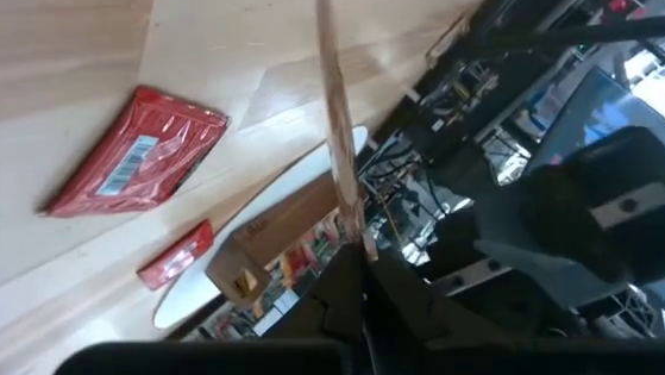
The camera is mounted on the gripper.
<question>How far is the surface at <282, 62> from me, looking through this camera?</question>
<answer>~7.8 in</answer>
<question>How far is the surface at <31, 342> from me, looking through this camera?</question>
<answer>~8.7 in</answer>
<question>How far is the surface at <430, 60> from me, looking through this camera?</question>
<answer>~19.3 in</answer>
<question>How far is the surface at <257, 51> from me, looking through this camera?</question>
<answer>~6.8 in</answer>
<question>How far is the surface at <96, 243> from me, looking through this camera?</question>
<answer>~7.5 in</answer>
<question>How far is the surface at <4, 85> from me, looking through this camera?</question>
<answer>~3.7 in</answer>
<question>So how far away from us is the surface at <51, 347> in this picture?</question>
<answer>~9.9 in</answer>
